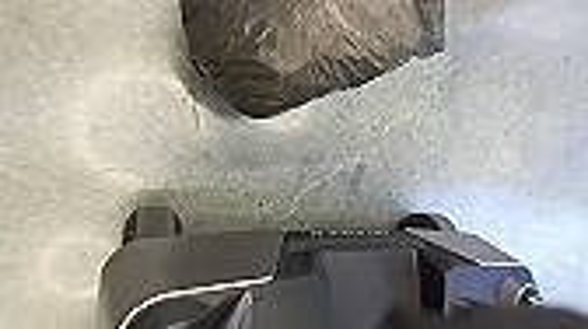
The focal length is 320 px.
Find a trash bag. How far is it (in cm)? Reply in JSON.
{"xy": [281, 50], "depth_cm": 37.0}
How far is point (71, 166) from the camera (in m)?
0.50
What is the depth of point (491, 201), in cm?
94.4
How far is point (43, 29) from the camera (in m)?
0.46
